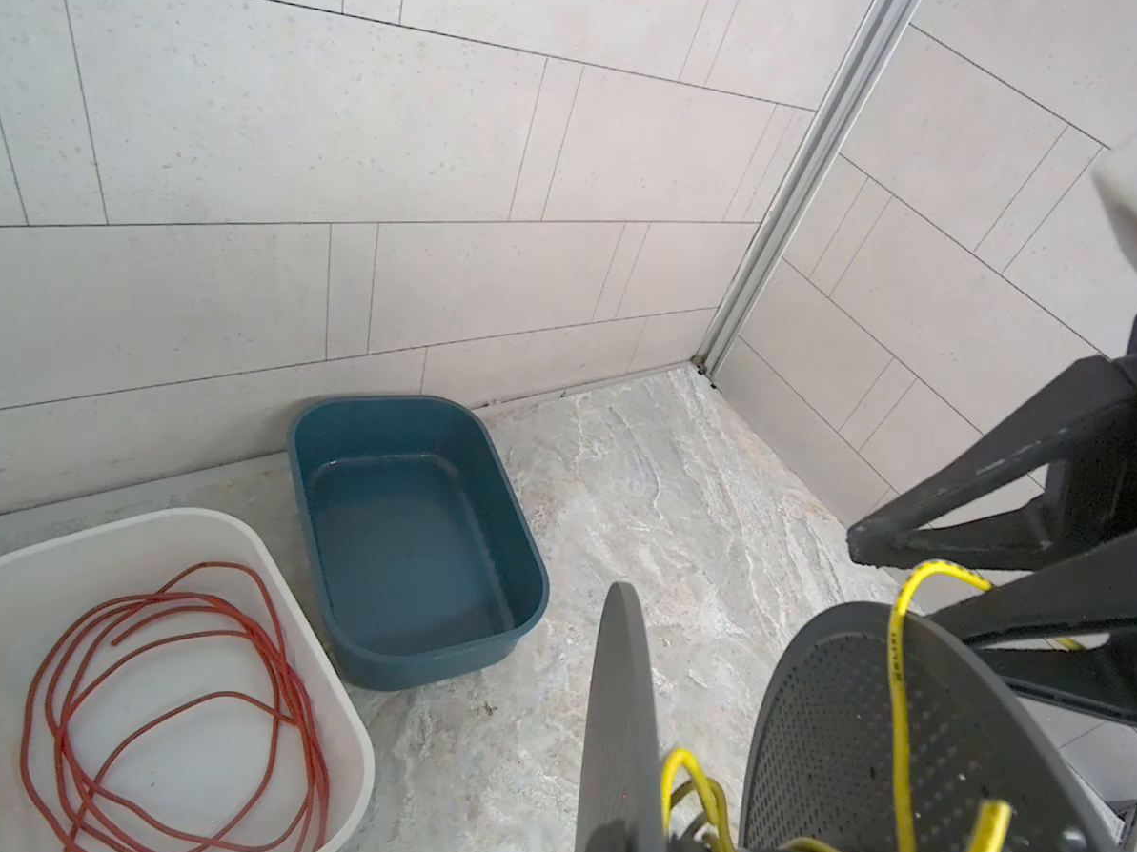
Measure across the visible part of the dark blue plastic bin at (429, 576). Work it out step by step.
Real size: about 16.9 cm
Opposite edges: (310, 557), (518, 507)
Size in pixels = sqrt((518 - 310)^2 + (557 - 507)^2) = 214 px
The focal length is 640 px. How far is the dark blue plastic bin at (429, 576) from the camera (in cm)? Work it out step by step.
Depth = focal length * real size / size in pixels = 640 * 16.9 / 214 = 50.5 cm
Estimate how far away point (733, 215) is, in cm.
78.9
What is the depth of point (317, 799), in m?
0.402
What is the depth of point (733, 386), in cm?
96.8
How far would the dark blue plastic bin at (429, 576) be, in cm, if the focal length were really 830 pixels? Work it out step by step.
Depth = focal length * real size / size in pixels = 830 * 16.9 / 214 = 65.5 cm
